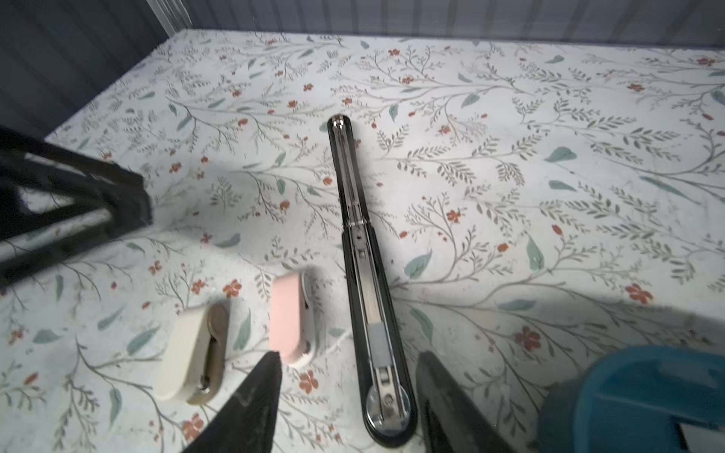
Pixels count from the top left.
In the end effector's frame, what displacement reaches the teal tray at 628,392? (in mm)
166 right, 65 down, 28 forward

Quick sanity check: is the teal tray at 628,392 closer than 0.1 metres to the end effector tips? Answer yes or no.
No.

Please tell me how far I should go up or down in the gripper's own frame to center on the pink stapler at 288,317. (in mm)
49 down

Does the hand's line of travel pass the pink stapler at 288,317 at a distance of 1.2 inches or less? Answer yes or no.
No.

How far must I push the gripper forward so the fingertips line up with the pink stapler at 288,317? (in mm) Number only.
69

